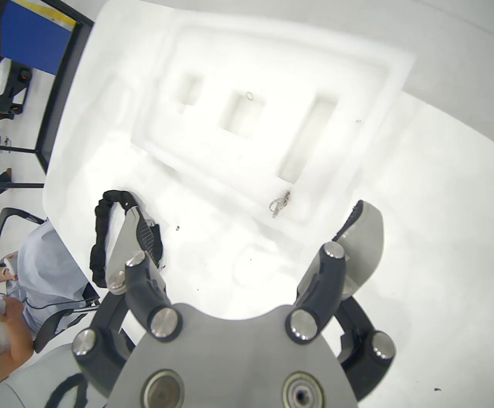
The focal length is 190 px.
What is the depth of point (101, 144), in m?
0.39
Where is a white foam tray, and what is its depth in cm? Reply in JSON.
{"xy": [347, 77], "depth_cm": 17.5}
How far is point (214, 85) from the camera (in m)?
0.24
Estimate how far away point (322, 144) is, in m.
0.19
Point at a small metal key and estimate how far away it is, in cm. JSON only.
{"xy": [278, 203], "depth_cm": 20.6}
